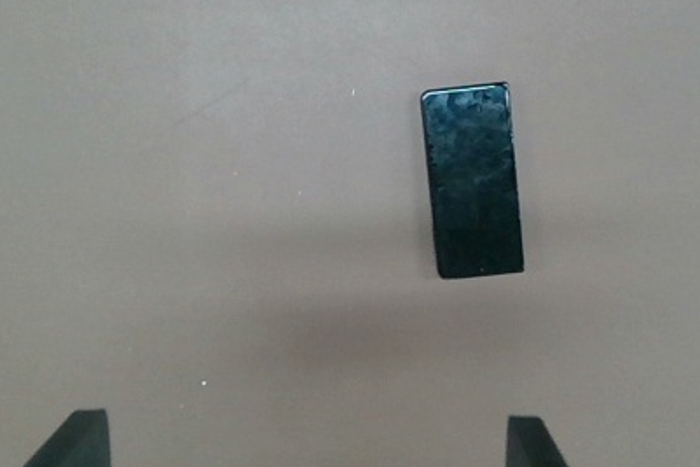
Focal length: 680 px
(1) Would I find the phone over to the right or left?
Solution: right
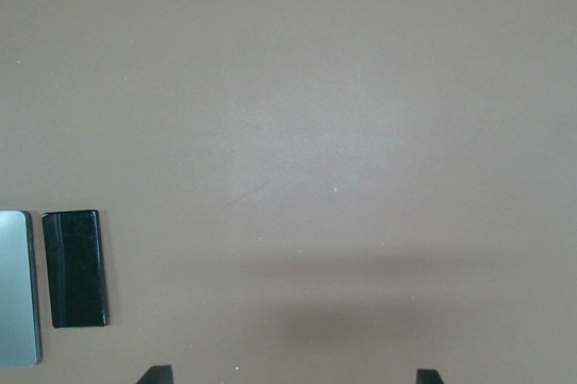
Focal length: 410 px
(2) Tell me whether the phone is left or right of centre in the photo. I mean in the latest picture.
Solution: left
